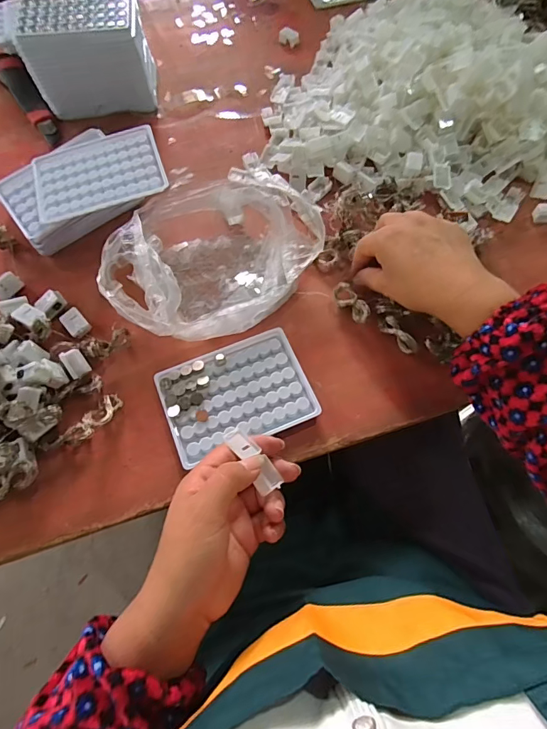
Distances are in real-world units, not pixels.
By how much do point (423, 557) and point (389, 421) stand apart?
131mm

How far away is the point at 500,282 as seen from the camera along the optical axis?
329mm

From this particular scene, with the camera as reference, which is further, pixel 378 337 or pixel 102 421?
pixel 378 337

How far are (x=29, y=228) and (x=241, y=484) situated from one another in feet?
1.083

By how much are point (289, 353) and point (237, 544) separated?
172mm

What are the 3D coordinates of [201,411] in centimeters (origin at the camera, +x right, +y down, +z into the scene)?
(-6.4, 4.2, 38.3)

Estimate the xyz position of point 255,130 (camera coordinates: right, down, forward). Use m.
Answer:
(-0.023, -0.293, 0.525)

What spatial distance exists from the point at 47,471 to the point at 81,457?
3.1cm

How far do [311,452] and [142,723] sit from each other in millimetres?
213

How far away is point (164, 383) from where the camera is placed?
0.390 meters

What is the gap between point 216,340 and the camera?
0.423 metres

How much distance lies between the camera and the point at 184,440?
37.5cm

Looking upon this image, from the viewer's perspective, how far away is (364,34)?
522mm

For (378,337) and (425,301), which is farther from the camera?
(378,337)

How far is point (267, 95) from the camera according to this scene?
543 mm

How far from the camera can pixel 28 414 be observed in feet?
1.161

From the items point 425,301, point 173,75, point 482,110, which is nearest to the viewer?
point 425,301

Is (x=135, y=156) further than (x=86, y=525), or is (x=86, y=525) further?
(x=135, y=156)

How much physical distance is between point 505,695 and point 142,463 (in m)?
0.290

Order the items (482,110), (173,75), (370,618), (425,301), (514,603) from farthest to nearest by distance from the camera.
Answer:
(173,75) > (482,110) > (514,603) > (425,301) > (370,618)

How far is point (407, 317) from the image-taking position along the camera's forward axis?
42.1cm

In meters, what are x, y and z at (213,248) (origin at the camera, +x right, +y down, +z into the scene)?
(-0.065, -0.127, 0.462)

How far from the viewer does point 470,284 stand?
32.4 centimetres
